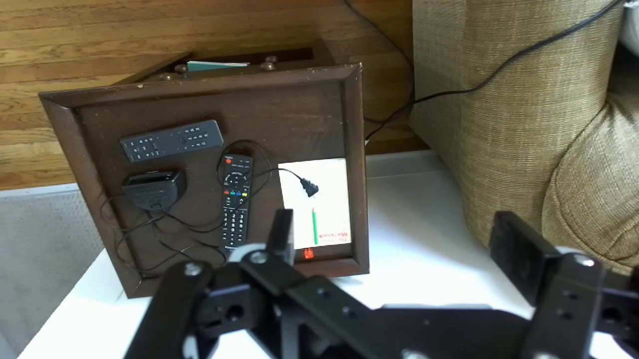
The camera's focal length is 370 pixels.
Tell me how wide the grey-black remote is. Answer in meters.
0.044
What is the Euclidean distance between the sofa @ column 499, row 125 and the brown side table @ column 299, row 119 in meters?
0.350
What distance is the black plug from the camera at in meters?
0.681
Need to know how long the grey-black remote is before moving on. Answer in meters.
0.172
